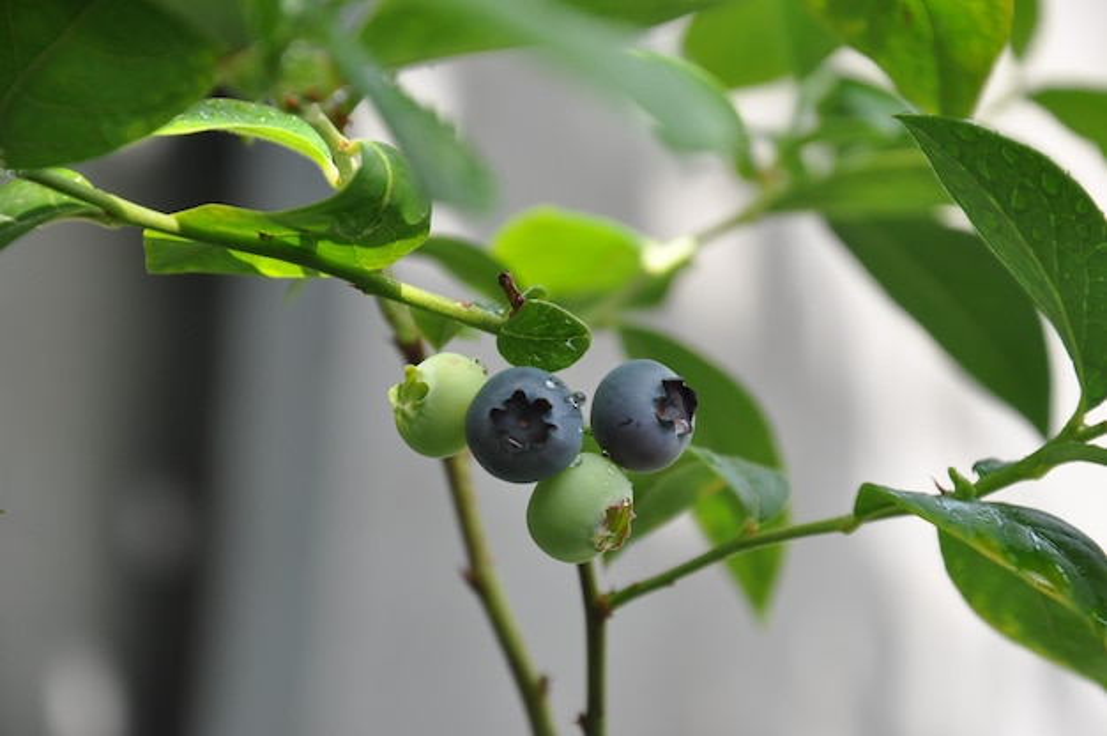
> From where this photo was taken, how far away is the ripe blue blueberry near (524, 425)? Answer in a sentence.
I'd say 215 millimetres.
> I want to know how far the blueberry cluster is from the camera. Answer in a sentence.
The blueberry cluster sits about 217 millimetres away.
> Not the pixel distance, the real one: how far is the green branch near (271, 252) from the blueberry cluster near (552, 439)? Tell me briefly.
Close to 41 millimetres.
